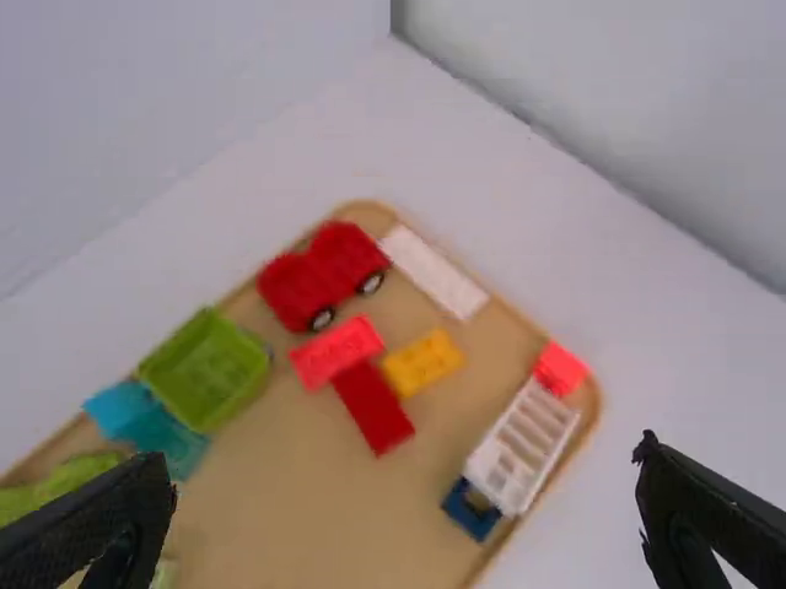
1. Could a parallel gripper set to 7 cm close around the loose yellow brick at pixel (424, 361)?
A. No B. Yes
B. Yes
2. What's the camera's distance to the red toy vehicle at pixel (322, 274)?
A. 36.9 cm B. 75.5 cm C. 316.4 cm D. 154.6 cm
A. 36.9 cm
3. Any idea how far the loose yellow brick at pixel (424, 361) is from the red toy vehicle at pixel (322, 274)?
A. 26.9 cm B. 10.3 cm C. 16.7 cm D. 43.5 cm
B. 10.3 cm
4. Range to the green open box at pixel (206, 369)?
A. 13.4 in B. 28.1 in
A. 13.4 in
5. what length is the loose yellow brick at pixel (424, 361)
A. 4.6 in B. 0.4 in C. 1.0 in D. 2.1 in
D. 2.1 in
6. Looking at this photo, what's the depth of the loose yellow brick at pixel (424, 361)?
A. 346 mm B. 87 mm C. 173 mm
A. 346 mm
